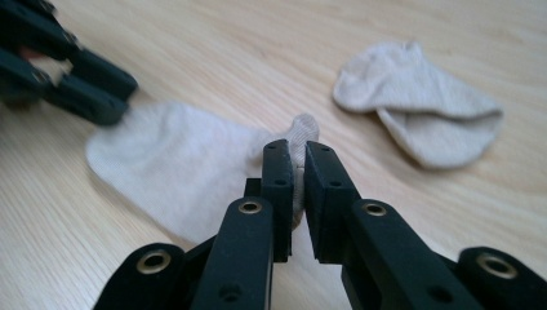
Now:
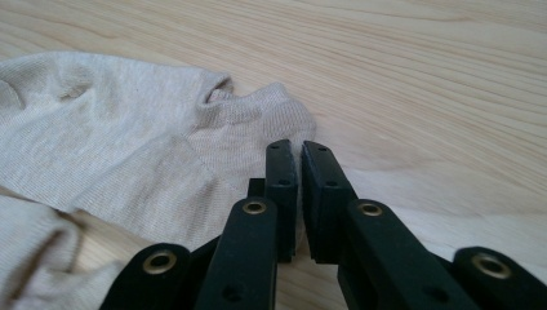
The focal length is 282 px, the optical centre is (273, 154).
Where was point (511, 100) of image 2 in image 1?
out of view
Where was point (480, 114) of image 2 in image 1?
[540, 142]
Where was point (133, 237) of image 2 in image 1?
hidden
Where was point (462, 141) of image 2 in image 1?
[526, 154]
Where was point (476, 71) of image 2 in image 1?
[538, 117]
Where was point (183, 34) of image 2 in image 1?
[333, 56]
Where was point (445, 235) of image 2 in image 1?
[513, 202]
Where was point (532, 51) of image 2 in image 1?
out of view
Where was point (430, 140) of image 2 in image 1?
[504, 149]
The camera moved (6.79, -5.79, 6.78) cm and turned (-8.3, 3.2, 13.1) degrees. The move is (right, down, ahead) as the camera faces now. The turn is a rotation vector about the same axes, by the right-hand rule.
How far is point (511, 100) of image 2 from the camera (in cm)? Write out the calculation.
Match in image 1: out of view, so can't triangulate
Depth by eye ≈ 13.0 cm
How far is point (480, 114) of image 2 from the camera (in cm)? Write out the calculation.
Match in image 1: (540, 142)
Lens distortion: small
Without the rotation = (540, 142) rotated by (8.3, -3.2, -13.1) degrees = (506, 45)
Shift in y = 45 - 114 = -69 px
Pixels from centre = 45 - 154 = -109 px
Depth = (focal length × move down - pixels from centre × move ahead) / shift = (282 × (-5.79) - (-109) × 6.78) / (-69) = (-1632.78 - (-739.02)) / (-69) = -893.76 / (-69) = 13.0 cm
